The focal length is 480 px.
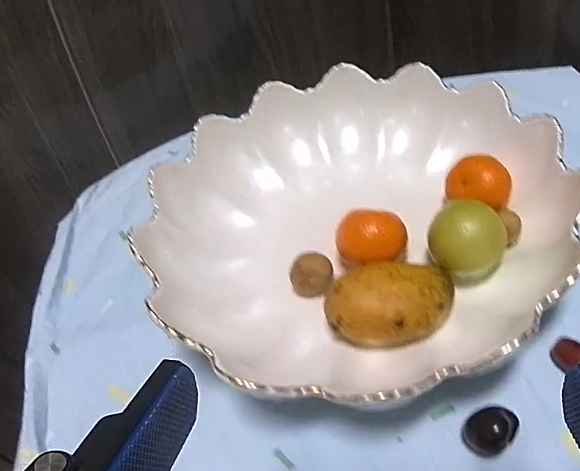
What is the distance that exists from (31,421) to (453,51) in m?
0.64

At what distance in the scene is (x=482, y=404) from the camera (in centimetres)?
23.7

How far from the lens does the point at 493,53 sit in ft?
1.81

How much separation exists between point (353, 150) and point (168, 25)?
260 millimetres

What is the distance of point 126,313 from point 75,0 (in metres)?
0.30

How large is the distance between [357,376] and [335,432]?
0.111 feet

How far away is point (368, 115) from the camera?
0.38 metres

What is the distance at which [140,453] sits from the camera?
85 millimetres

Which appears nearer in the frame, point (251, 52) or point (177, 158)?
point (177, 158)

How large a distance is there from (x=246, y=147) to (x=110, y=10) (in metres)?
0.22

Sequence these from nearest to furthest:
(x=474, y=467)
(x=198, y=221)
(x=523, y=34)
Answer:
(x=474, y=467) → (x=198, y=221) → (x=523, y=34)

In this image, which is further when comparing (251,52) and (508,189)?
(251,52)

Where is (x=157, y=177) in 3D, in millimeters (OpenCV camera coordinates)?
(-93, -39, 326)

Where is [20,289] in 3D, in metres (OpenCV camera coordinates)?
(-0.323, 0.063, 0.506)

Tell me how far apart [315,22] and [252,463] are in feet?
1.75

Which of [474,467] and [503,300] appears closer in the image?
[474,467]

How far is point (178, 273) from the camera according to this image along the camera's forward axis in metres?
0.30

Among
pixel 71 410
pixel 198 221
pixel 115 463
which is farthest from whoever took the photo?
pixel 198 221

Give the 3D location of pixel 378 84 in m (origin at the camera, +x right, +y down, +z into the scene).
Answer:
(0.069, -0.123, 0.374)

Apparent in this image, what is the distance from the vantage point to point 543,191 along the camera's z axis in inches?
11.05

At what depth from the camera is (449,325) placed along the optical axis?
0.27 meters

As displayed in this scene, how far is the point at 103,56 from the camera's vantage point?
450mm

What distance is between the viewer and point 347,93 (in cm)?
38.1
